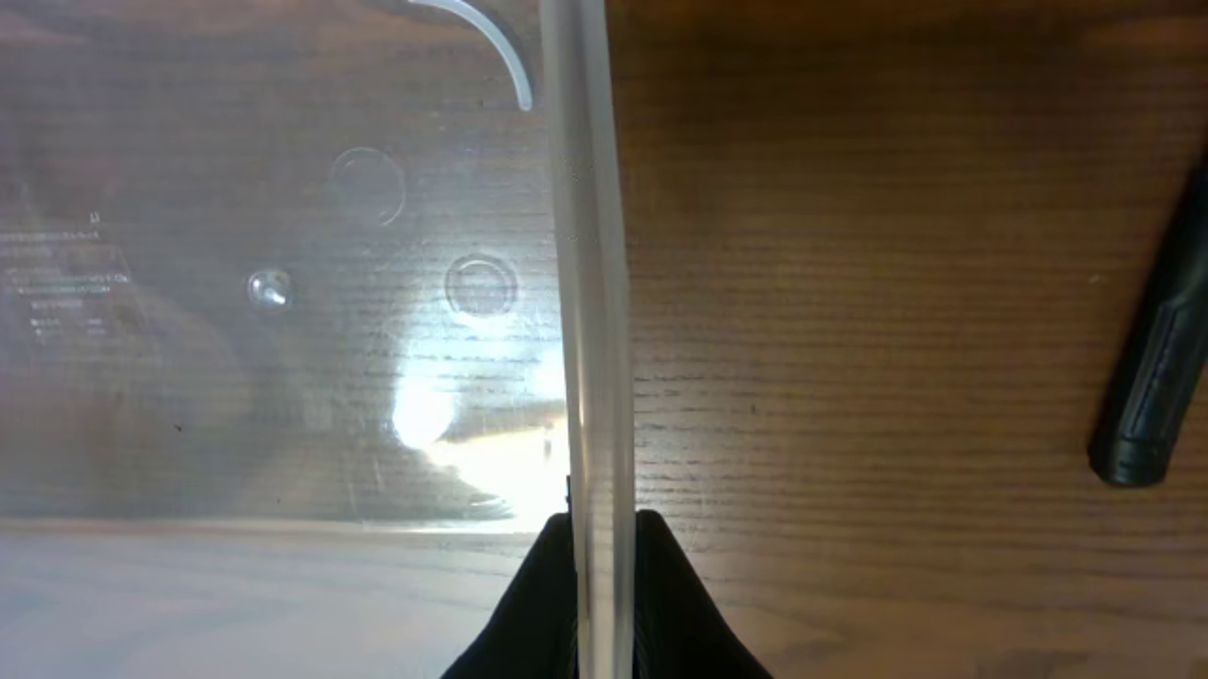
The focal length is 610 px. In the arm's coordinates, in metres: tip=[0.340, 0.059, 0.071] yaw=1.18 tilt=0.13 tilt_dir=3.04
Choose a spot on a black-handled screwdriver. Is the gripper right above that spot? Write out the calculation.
Black-handled screwdriver: at (1152, 389)
Going straight down, the gripper lands at: (610, 373)
Gap right in the image: about 0.141 m
Gap up in the image: about 0.002 m
Image right, in the arm's axes = (cos(yaw), sin(yaw)) = (cos(1.18), sin(1.18)) = (0.381, 0.925)
Image up, in the arm's axes = (-sin(yaw), cos(yaw)) = (-0.925, 0.381)
Move = gap right * image right + gap up * image up = 0.141 * (0.381, 0.925) + 0.002 * (-0.925, 0.381) = (0.052, 0.131) m
New position = tip + move = (0.340, 0.059) + (0.052, 0.131) = (0.392, 0.190) m
Length of the move = sqrt(0.052^2 + 0.131^2) = 0.141 m
Lined up (within 0.02 m)? 0.141 >= 0.02, so no
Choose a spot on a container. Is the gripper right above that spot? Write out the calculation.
Container: at (312, 242)
Going straight down, the gripper lands at: (610, 373)
Gap right in the image: about -0.082 m
Gap up in the image: about 0.036 m
Image right, in the arm's axes = (cos(yaw), sin(yaw)) = (cos(1.18), sin(1.18)) = (0.381, 0.925)
Image up, in the arm's axes = (-sin(yaw), cos(yaw)) = (-0.925, 0.381)
Move = gap right * image right + gap up * image up = -0.082 * (0.381, 0.925) + 0.036 * (-0.925, 0.381) = (-0.065, -0.062) m
New position = tip + move = (0.340, 0.059) + (-0.065, -0.062) = (0.275, -0.003) m
Length of the move = sqrt((-0.065)^2 + (-0.062)^2) = 0.090 m
Lined up (within 0.02 m)? 0.090 >= 0.02, so no
